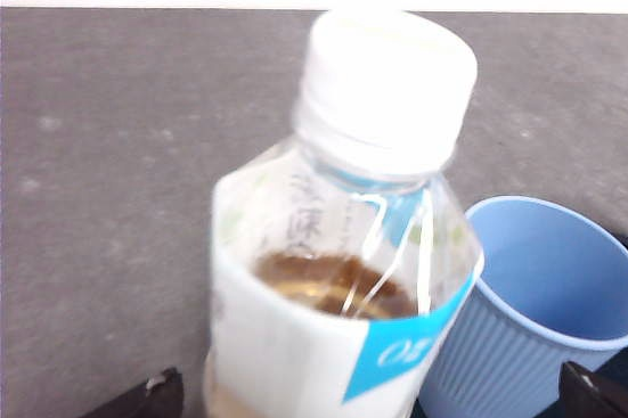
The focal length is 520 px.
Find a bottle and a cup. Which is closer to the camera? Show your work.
Bottle: at (348, 260), depth ≈ 9.9 cm
Cup: at (561, 294), depth ≈ 25.3 cm
Comparison: 9.9 < 25.3
Answer: bottle
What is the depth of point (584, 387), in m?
0.107
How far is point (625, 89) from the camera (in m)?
0.658
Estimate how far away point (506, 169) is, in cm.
47.4
